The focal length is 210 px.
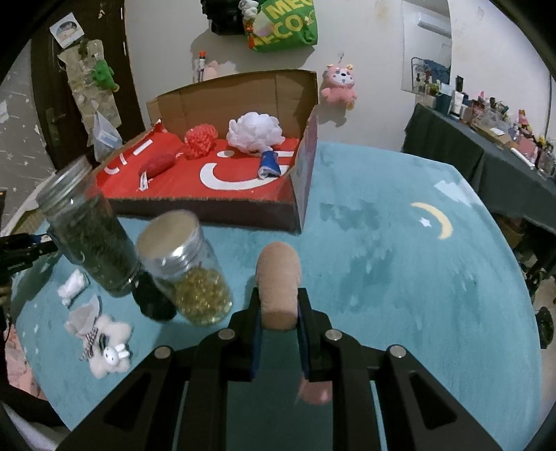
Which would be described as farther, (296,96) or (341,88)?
(341,88)

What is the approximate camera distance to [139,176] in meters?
0.303

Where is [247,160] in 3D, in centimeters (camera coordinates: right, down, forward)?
(-5.0, -13.0, 32.5)

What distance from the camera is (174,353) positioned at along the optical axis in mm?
66

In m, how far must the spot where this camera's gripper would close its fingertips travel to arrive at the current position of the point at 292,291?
0.030

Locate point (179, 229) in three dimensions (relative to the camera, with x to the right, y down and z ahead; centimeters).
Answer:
(-5.3, -0.6, 10.5)

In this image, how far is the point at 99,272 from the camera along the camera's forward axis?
134mm

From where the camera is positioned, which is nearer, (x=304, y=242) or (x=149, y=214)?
(x=304, y=242)

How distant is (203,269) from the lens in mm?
115

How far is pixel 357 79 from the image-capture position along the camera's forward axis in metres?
0.809

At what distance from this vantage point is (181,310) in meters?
0.132

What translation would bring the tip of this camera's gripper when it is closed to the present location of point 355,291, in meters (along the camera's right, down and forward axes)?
(0.059, 0.004, 0.028)

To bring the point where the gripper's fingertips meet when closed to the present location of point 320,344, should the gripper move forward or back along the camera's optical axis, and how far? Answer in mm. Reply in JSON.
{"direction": "back", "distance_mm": 55}

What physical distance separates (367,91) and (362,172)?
945 millimetres

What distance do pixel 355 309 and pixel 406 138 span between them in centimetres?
121.7

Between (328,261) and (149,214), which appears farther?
(149,214)

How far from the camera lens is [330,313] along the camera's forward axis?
0.147 metres

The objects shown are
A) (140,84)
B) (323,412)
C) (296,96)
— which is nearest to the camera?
(323,412)

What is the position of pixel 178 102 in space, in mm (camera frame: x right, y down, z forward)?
(-217, -300, 354)

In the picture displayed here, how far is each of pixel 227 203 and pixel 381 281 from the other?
14.9cm

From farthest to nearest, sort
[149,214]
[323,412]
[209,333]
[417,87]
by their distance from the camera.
[417,87] → [149,214] → [209,333] → [323,412]

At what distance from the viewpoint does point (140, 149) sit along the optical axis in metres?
0.349

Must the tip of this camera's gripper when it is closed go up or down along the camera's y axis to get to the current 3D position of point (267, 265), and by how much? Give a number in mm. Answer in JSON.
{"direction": "up", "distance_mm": 23}

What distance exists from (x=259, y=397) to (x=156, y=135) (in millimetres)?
511

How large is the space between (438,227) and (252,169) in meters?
0.262

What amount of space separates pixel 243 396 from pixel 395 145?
1.321m

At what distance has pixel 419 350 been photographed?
0.376ft
